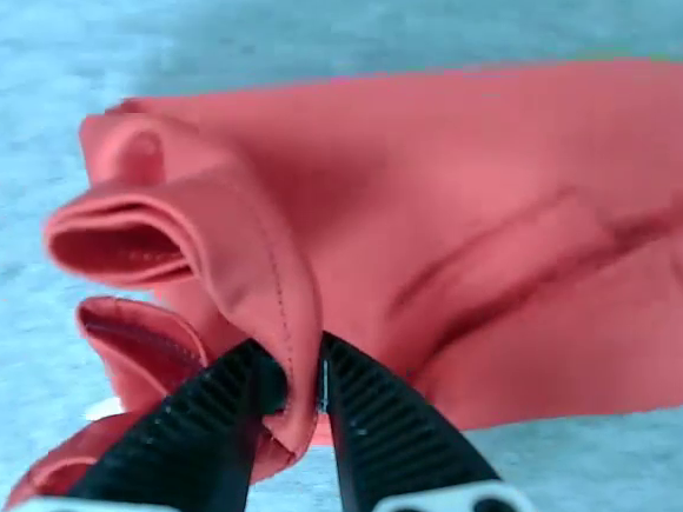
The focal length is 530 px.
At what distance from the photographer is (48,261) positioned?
19.7 centimetres

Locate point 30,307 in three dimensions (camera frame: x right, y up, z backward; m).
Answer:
(-0.121, -0.020, -0.204)

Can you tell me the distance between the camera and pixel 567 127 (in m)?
0.165

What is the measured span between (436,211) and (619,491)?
0.171 meters

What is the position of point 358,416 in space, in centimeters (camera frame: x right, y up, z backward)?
(0.3, -2.9, -9.8)

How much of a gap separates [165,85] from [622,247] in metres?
0.157

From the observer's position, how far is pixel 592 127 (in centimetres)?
16.5

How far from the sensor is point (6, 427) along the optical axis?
0.739 feet

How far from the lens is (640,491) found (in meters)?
0.249

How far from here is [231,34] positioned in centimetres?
17.0

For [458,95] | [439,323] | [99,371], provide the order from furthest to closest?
1. [99,371]
2. [439,323]
3. [458,95]

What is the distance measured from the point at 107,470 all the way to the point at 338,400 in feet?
0.137

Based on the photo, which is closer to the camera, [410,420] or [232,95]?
[410,420]

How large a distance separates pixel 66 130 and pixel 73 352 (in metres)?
0.089

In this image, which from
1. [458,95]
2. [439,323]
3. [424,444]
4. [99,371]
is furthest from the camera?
[99,371]

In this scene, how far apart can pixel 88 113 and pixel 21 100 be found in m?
0.022

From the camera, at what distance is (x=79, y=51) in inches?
6.71

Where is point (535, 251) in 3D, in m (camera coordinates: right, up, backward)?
(0.062, 0.001, -0.175)

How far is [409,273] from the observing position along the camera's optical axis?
0.591 ft

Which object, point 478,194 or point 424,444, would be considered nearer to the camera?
point 424,444

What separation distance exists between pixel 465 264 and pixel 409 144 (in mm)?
44

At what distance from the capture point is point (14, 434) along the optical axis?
227mm

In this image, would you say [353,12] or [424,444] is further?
[353,12]
